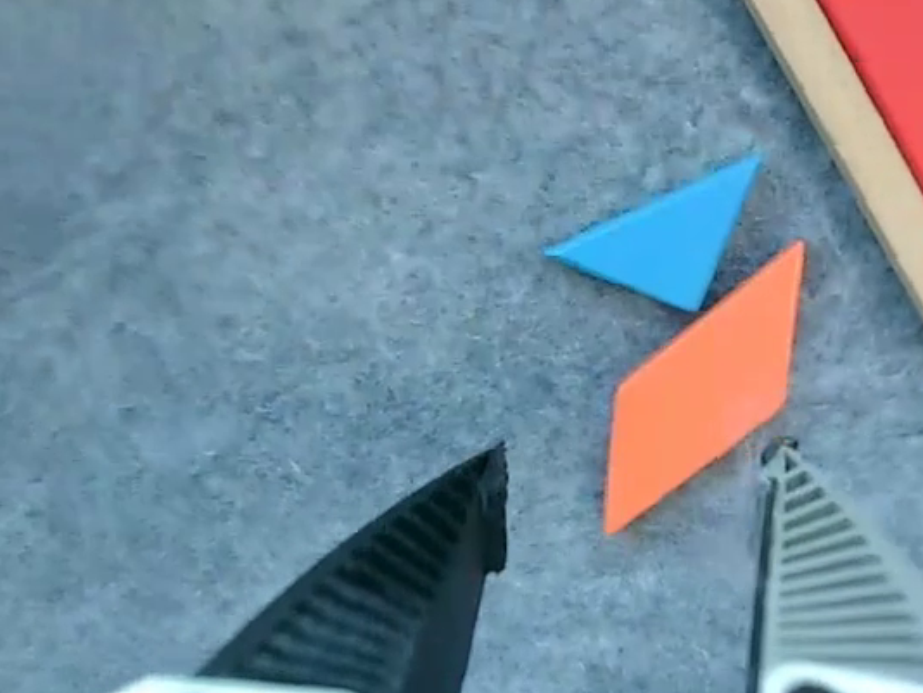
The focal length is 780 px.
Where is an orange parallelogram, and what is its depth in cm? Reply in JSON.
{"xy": [683, 408], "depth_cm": 16.3}
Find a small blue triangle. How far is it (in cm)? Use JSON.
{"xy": [661, 251], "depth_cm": 15.7}
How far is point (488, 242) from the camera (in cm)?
17.2
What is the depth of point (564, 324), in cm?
17.3
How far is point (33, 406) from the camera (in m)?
0.20
